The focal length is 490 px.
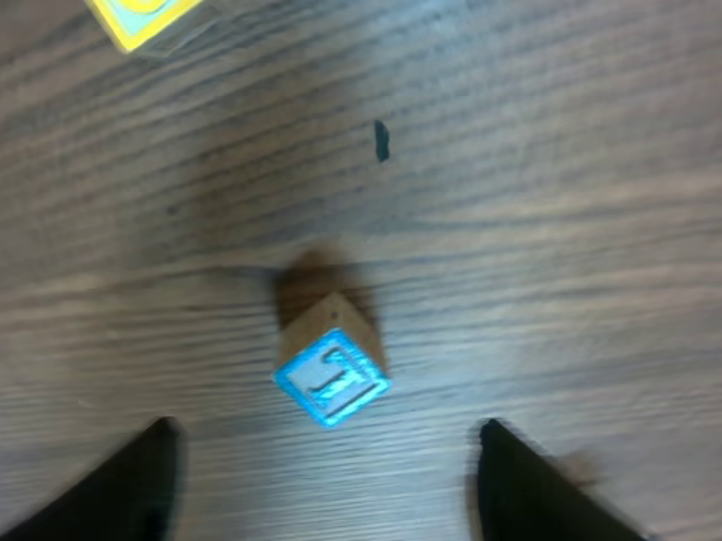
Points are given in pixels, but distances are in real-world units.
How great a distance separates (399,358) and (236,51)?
4.97 inches

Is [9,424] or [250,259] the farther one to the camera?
[9,424]

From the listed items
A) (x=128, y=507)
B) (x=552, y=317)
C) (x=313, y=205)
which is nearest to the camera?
(x=128, y=507)

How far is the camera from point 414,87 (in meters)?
0.161

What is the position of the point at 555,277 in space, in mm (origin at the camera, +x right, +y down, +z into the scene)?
(72, 3, 187)

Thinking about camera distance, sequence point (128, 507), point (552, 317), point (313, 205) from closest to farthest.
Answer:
point (128, 507) < point (313, 205) < point (552, 317)

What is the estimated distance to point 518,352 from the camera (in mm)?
198

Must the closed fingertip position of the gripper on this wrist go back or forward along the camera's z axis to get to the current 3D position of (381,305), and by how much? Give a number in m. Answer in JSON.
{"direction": "forward", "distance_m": 0.093}

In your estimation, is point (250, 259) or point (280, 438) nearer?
point (250, 259)

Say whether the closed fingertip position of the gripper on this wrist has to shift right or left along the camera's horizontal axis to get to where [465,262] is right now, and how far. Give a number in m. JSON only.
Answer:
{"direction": "right", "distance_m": 0.047}

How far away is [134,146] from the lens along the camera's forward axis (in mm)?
162

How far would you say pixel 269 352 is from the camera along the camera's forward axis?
19.3cm

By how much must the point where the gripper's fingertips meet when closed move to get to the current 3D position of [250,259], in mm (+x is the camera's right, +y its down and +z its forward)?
(-32, -38, 84)

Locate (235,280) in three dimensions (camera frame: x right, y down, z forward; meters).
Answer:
(-0.048, 0.004, 0.181)

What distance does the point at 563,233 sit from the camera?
0.594 ft

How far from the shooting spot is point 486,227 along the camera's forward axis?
179mm

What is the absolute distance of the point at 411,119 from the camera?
0.539ft

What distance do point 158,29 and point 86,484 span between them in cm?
11.2

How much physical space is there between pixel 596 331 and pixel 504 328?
0.117ft

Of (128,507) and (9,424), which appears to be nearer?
(128,507)

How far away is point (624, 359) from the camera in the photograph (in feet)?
0.662

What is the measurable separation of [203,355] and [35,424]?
0.283 ft

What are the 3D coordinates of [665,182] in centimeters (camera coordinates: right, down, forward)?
(10.5, -3.0, 17.6)

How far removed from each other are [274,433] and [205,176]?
0.112 metres

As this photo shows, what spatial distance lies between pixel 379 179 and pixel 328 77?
3.8 centimetres

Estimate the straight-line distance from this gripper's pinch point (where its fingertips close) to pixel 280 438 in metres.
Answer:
0.123

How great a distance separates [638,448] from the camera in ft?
0.717
